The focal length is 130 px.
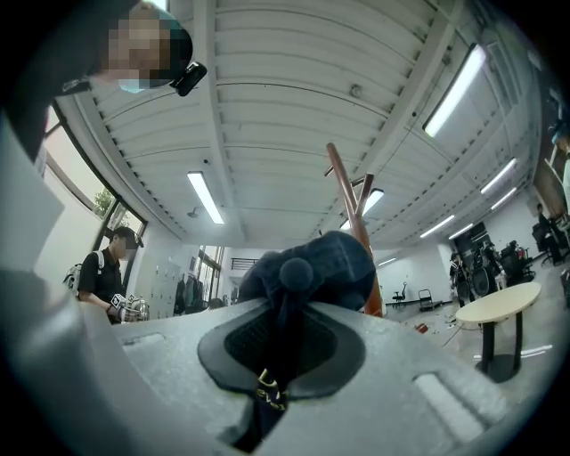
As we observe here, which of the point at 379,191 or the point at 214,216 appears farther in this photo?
the point at 214,216

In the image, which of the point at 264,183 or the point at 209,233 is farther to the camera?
the point at 209,233

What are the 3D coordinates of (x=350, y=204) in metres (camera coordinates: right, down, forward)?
(0.143, -0.056, 0.282)

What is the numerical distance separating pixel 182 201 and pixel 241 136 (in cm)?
183.7

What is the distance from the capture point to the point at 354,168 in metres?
1.739

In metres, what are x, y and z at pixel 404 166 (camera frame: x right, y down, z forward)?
(1.861, -1.002, 1.592)

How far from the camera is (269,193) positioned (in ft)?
7.230

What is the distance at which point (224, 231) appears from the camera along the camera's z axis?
10.823ft

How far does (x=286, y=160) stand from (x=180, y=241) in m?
3.463

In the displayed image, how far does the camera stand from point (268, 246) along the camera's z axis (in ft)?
12.243

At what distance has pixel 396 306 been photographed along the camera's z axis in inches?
170.65

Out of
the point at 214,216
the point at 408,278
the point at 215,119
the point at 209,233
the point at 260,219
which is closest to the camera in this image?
the point at 215,119

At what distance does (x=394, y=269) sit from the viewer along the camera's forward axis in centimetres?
478.5

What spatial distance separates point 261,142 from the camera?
1419 mm

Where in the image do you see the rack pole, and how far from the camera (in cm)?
[356, 209], 26.1 cm

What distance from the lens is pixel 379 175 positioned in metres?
1.813

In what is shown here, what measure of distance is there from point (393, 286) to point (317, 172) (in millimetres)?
6086

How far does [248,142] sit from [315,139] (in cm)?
80.2

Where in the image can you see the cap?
(312, 263)
